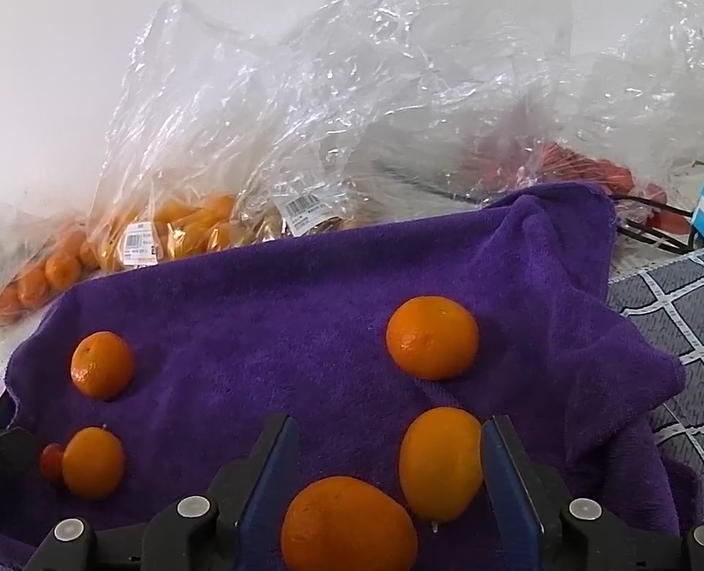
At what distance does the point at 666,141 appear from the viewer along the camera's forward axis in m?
0.28

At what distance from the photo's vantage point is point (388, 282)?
25.2cm

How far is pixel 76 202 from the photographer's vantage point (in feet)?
1.41

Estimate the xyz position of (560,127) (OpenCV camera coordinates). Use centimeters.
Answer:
(16.0, -12.6, 29.8)

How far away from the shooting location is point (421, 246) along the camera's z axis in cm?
25.0

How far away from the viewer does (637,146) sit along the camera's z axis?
0.29m

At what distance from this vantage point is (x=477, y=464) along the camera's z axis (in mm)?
132

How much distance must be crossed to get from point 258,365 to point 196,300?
80 mm

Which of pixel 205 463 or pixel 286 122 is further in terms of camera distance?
pixel 286 122

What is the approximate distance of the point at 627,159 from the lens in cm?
28.7

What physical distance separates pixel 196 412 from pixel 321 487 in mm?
108

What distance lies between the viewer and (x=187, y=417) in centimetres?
20.3

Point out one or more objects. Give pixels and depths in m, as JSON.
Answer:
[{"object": "oval yellow-orange fruit", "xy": [440, 465], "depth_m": 0.131}]

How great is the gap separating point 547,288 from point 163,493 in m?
0.20

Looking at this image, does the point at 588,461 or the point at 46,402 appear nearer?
the point at 588,461

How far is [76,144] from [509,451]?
496 mm

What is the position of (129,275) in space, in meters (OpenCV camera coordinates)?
(-0.156, -0.009, 0.279)

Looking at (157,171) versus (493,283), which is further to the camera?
(157,171)
